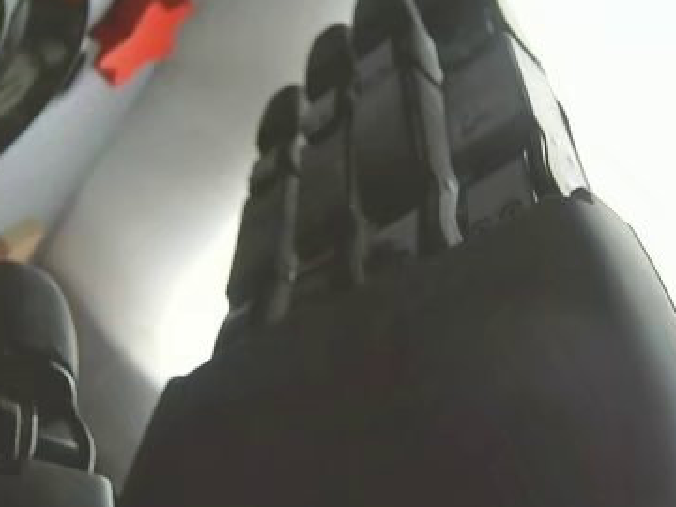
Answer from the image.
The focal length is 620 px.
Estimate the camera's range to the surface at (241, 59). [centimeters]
The surface at (241, 59) sits about 37.4 cm away.
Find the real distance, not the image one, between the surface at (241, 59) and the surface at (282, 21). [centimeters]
approx 3.6 cm
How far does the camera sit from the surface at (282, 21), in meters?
About 0.359 m.
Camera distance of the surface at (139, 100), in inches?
Roughly 15.6 in from the viewpoint.
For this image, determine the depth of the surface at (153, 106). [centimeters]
I'd estimate 39.8 cm.
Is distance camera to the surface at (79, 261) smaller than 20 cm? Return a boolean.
false
